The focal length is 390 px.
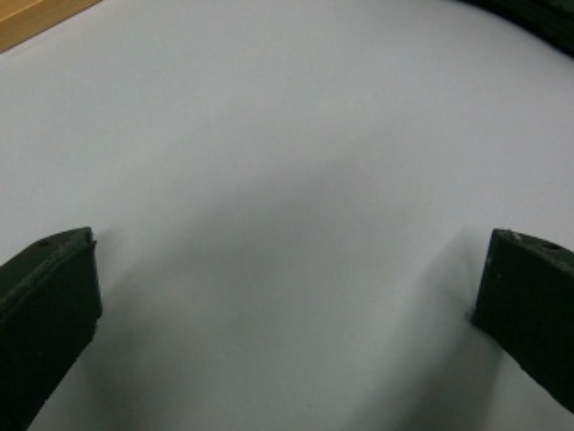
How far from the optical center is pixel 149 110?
12.7 cm

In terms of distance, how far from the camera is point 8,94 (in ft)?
0.41

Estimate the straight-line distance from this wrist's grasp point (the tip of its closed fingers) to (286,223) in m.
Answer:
0.005

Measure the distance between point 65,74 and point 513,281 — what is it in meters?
0.15

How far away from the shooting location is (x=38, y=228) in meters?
0.11

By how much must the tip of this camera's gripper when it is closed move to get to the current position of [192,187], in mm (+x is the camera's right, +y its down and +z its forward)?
(-28, -16, 3)

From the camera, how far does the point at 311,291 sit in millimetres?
107

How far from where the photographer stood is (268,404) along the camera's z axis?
0.09 meters

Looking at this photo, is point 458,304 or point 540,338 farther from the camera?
point 458,304

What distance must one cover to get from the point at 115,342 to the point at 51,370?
31 mm

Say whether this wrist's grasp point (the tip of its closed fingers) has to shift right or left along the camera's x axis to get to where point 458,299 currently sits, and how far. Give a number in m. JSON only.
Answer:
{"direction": "right", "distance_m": 0.046}

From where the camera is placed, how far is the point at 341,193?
0.12 metres

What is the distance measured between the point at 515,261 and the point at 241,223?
0.07 metres

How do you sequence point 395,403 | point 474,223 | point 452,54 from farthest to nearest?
point 452,54 > point 474,223 > point 395,403

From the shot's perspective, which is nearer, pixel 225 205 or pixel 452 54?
pixel 225 205

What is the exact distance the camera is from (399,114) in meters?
0.13

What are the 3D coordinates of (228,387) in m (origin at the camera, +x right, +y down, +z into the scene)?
(-0.014, 0.042, 0.095)

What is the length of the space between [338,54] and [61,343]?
0.13 meters

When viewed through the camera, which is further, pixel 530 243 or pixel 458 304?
pixel 458 304

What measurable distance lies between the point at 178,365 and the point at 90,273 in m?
0.03

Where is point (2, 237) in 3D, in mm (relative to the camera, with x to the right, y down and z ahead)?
(-82, 6, 105)

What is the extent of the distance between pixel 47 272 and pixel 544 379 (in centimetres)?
9.2

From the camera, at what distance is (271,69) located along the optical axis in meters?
0.14

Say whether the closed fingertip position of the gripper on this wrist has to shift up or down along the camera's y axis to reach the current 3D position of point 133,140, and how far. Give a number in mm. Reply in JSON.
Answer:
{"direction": "up", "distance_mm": 32}

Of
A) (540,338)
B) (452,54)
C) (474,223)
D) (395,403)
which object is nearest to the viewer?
(540,338)

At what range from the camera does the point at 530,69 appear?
0.15 metres

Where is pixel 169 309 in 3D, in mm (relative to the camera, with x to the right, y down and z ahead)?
(-31, 25, 101)
